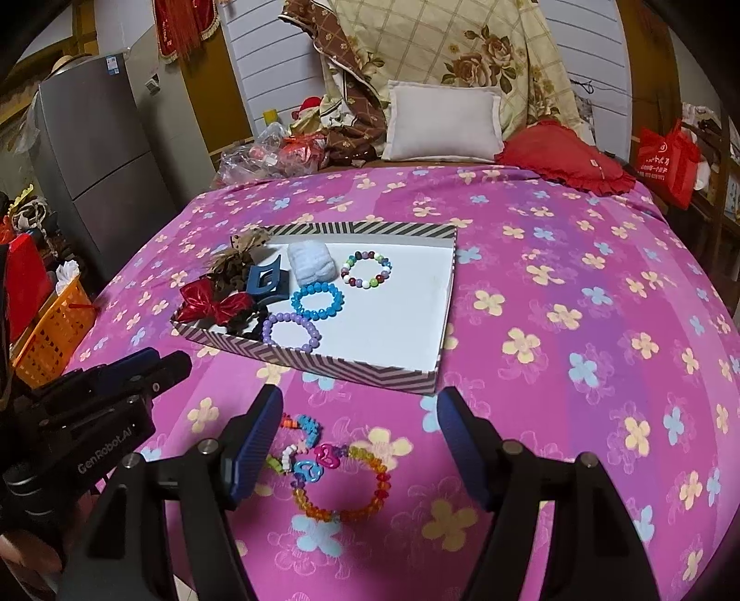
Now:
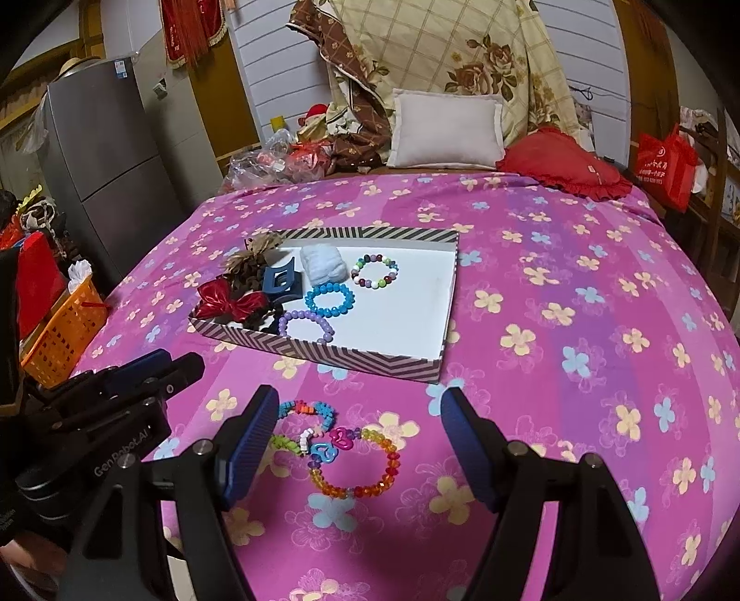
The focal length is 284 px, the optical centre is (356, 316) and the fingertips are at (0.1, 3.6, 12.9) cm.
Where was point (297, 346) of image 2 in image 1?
[280, 353]
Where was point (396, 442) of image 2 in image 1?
[387, 461]
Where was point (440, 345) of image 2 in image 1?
[437, 353]
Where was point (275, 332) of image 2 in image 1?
[258, 337]
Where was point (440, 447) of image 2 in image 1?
[435, 467]
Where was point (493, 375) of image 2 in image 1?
[494, 385]
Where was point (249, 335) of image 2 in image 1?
[230, 341]
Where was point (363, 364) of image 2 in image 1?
[351, 374]
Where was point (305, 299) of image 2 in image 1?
[292, 300]
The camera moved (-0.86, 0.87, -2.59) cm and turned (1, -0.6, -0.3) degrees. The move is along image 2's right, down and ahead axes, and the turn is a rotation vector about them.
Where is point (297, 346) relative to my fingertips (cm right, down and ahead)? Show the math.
Match in image 1: (280, 353)
Lens distortion: too large to triangulate
Depth ≈ 28.0 cm
Right of the camera ≈ -6.0 cm
Down from the camera ≈ 3.0 cm
From the fingertips = (right, down, depth) - fingertips = (-6.0, 3.0, 28.0) - (0.1, 3.6, 12.9) = (-6.1, -0.6, 15.1) cm
If I closed now, would that point be between the fingertips? no
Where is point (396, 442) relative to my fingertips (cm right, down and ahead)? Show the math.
Match in image 1: (387, 461)
Lens distortion: too large to triangulate
Depth ≈ 21.7 cm
Right of the camera ≈ 3.3 cm
Down from the camera ≈ 10.4 cm
From the fingertips = (right, down, depth) - fingertips = (3.3, 10.4, 21.7) - (0.1, 3.6, 12.9) = (3.2, 6.8, 8.8) cm
If I closed now, would that point be between the fingertips? no
